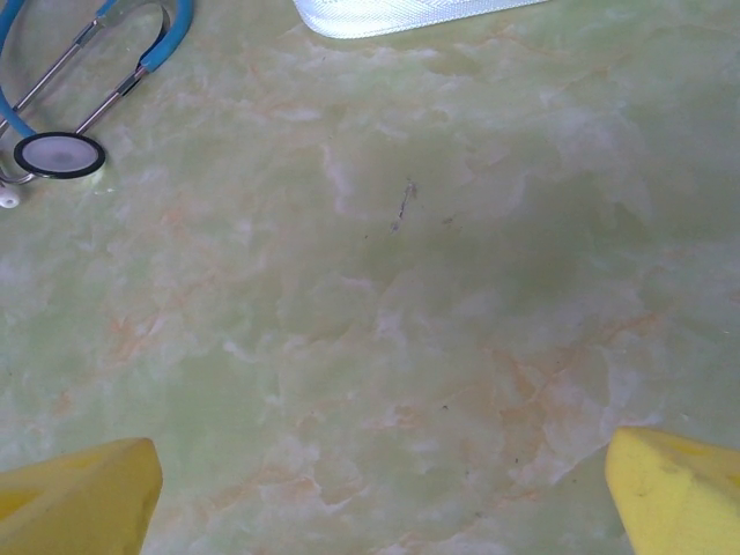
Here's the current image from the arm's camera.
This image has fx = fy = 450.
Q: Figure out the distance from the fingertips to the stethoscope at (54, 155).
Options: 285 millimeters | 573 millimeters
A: 285 millimeters
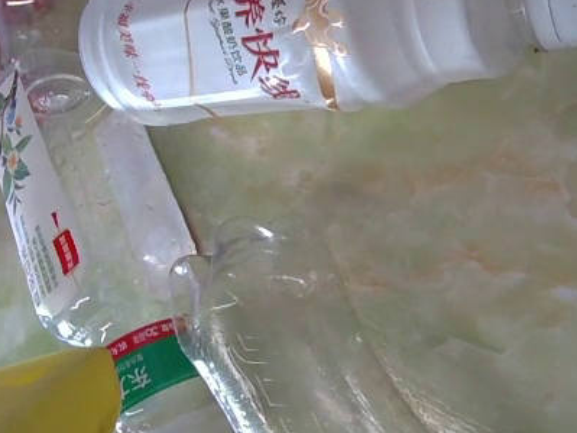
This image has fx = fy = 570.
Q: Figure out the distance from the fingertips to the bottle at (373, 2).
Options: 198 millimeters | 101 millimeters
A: 101 millimeters
